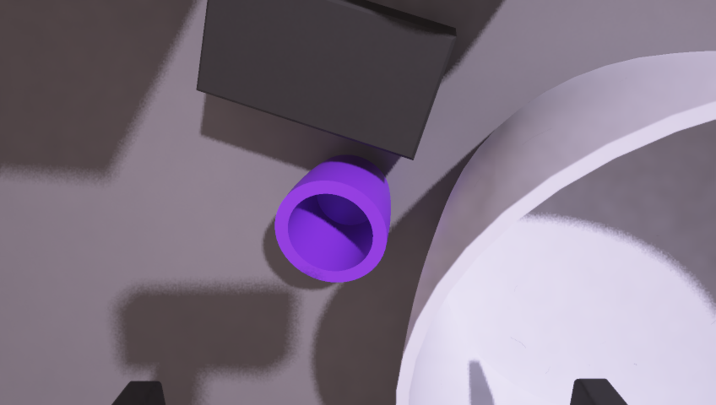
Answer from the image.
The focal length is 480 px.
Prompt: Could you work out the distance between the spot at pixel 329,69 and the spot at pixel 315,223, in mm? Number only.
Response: 54

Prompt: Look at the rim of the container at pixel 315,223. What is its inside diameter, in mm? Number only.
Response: 24

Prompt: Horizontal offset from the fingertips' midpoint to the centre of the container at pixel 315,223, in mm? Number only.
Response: 31

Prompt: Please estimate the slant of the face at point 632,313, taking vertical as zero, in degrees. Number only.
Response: 90

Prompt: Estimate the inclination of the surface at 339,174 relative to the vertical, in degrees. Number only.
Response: 2

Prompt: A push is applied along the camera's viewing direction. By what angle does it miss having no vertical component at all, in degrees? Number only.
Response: 64

